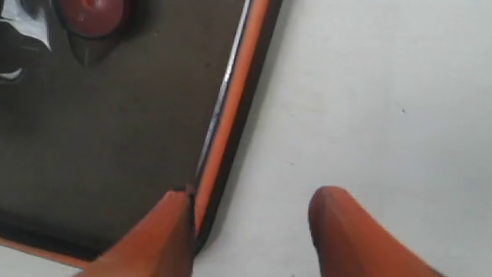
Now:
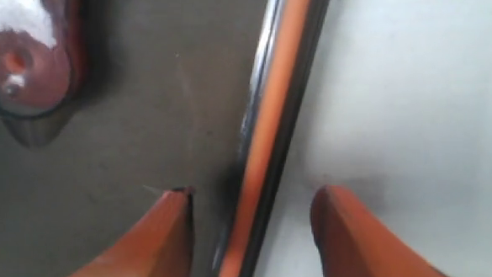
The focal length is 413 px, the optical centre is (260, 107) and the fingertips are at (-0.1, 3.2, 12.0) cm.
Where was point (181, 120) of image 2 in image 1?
[190, 55]
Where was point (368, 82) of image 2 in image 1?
[314, 36]
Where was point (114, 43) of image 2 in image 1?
out of view
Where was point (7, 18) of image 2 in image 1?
out of view
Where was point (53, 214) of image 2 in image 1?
[92, 118]
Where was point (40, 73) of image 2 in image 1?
[103, 10]
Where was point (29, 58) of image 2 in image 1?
[97, 0]
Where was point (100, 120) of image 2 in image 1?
[136, 50]
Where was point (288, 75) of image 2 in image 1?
[260, 22]
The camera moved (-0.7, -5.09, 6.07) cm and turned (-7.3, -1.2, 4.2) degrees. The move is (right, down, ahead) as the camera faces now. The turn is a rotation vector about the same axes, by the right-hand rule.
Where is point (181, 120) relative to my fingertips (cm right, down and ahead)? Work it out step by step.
Match in image 1: (190, 55)
Lens distortion: small
Corrected for the turn = (190, 55) rotated by (7.3, 1.2, -4.2) degrees = (192, 6)
Parallax in y = 6 - 120 = -114 px
Pixels from centre = 6 - 107 = -101 px
Depth = (focal length * move down - pixels from centre * move ahead) / parallax = (413 * (-5.09) - (-101) * 6.07) / (-114) = (-2102.17 - (-613.07)) / (-114) = -1489.1 / (-114) = 13.1 cm
Right of the camera = (x - centre x) * depth / focal length = (181 - 260) * 13.1 / 413 = -2.5 cm
Down from the camera = (y - centre y) * depth / focal length = (120 - 107) * 13.1 / 413 = 0.4 cm
From the fingertips = (right, down, depth) - fingertips = (-2.5, 0.4, 13.1) - (-0.1, 3.2, 12.0) = (-2.4, -2.8, 1.1) cm
If I closed now, would that point be between the fingertips? no
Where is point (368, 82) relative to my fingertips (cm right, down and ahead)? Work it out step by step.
Match in image 1: (314, 36)
Lens distortion: small
Corrected for the turn = (314, 36) rotated by (7.3, 1.2, -4.2) degrees = (317, -24)
Parallax in y = -24 - 82 = -106 px
Pixels from centre = -24 - 107 = -131 px
Depth = (focal length * move down - pixels from centre * move ahead) / parallax = (413 * (-5.09) - (-131) * 6.07) / (-106) = (-2102.17 - (-795.17)) / (-106) = -1307 / (-106) = 12.3 cm
Right of the camera = (x - centre x) * depth / focal length = (368 - 260) * 12.3 / 413 = 3.2 cm
Down from the camera = (y - centre y) * depth / focal length = (82 - 107) * 12.3 / 413 = -0.7 cm
From the fingertips = (right, down, depth) - fingertips = (3.2, -0.7, 12.3) - (-0.1, 3.2, 12.0) = (3.3, -3.9, 0.3) cm
If I closed now, would that point be between the fingertips? no
